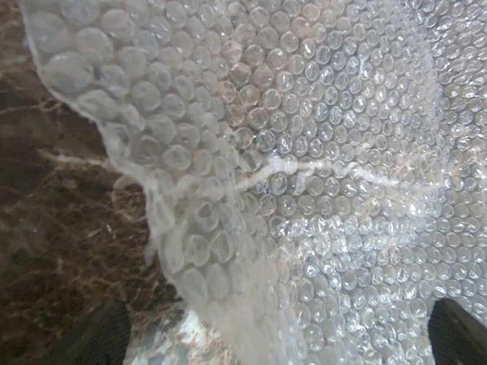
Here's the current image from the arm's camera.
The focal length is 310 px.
Query: Is the bubble wrap sheet at (275, 23) on the gripper's line, within 5 cm? Return a boolean.
Result: False
Query: How far in front of the tool tip does the bubble wrap sheet at (275, 23) sit along the gripper's pointing direction, ignoring sideways offset? Measure in centimetres. Round it. Number only.
Result: 10
